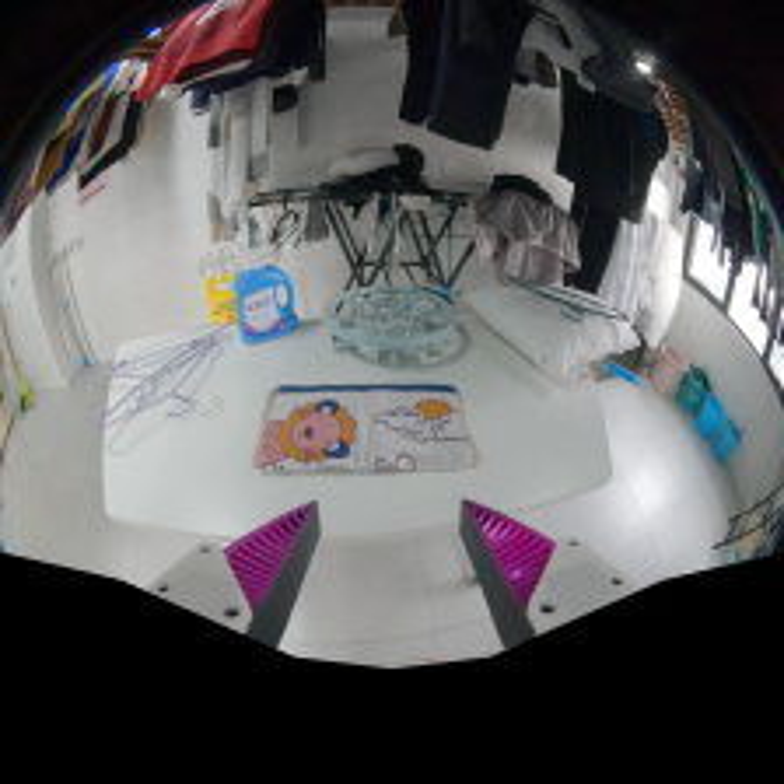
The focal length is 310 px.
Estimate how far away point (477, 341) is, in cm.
76.5
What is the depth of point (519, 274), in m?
1.234
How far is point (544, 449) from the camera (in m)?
0.490
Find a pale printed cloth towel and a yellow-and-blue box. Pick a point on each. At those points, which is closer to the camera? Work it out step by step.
Pale printed cloth towel: at (362, 432), depth: about 49.1 cm
Yellow-and-blue box: at (222, 302), depth: about 148.8 cm
Compare the depths: 49.1 < 148.8
Closer to the camera: pale printed cloth towel
